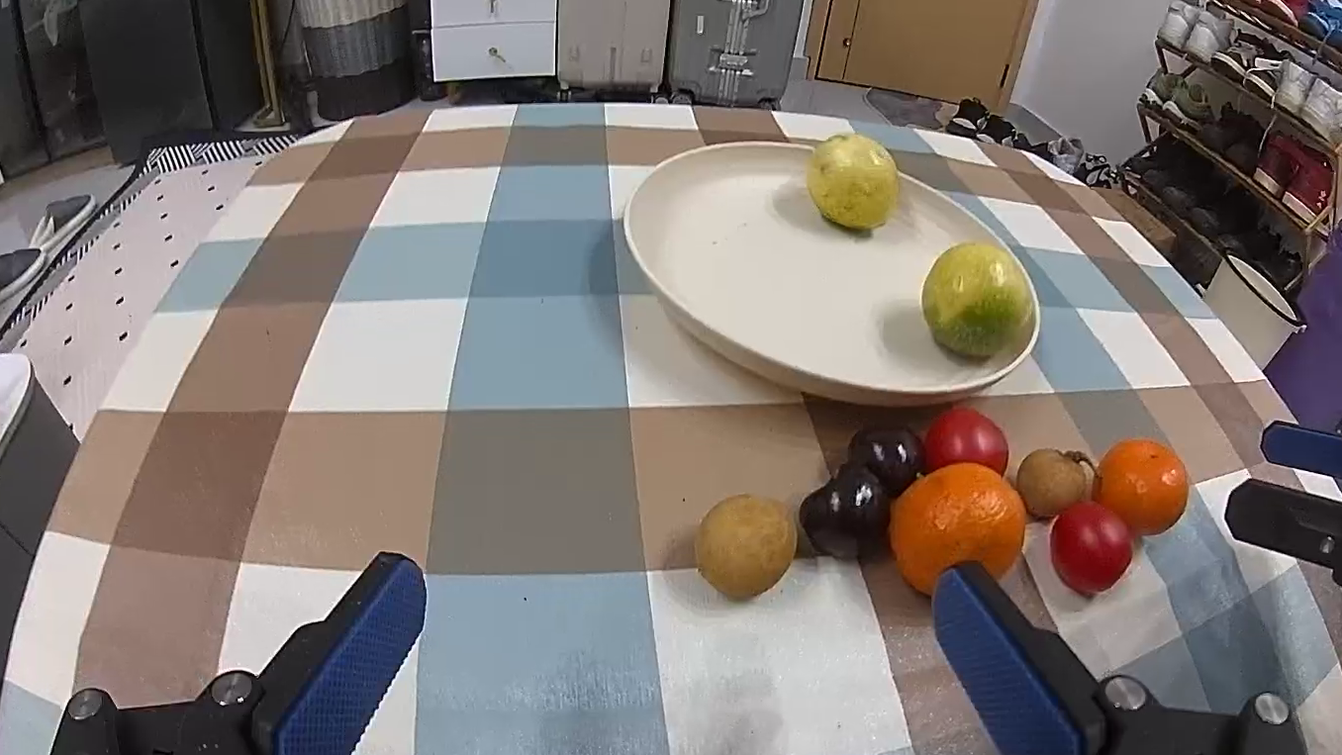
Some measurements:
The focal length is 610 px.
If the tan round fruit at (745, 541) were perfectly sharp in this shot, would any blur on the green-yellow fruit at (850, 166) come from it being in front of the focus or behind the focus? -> Behind the focus.
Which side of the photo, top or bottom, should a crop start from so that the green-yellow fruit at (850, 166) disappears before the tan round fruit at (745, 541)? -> Top.
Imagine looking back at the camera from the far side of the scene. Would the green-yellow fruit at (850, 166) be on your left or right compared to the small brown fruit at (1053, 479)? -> Right.
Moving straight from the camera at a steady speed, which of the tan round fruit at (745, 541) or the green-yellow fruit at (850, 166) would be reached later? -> The green-yellow fruit.
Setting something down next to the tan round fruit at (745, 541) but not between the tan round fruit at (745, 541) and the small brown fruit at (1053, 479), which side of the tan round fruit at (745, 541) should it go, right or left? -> Left.
